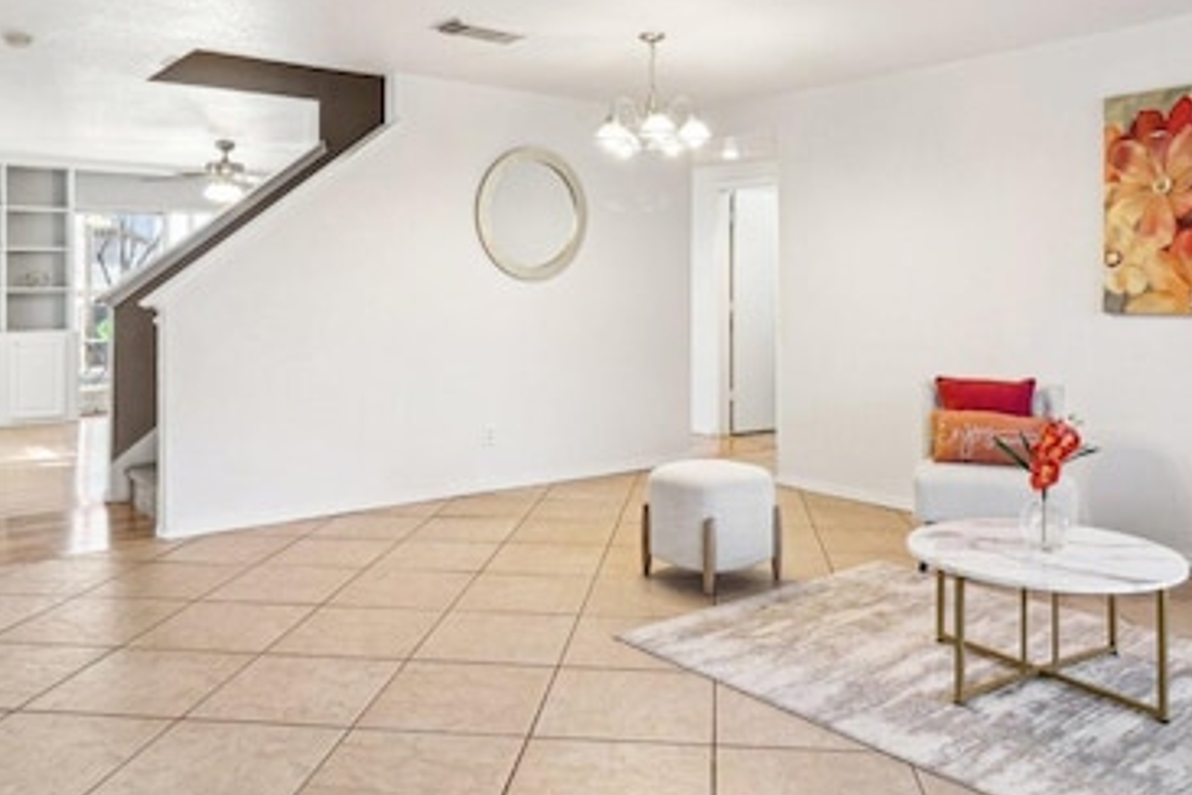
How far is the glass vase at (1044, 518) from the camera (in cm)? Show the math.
Edges: (1049, 475), (1049, 553)
Actual span ~ 24.4 cm
Span in the image = 553 - 475 = 78 px
Focal length ~ 1020 px
Depth = focal length * actual span / span in the image = 1020 * 24.4 / 78 = 319.1 cm
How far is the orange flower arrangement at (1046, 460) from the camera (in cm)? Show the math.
Edges: (1016, 466), (1070, 420)
Actual span ~ 21.9 cm
Span in the image = sqrt((1070 - 1016)**2 + (466 - 420)**2) = 71 px
Depth = focal length * actual span / span in the image = 1020 * 21.9 / 71 = 314.6 cm
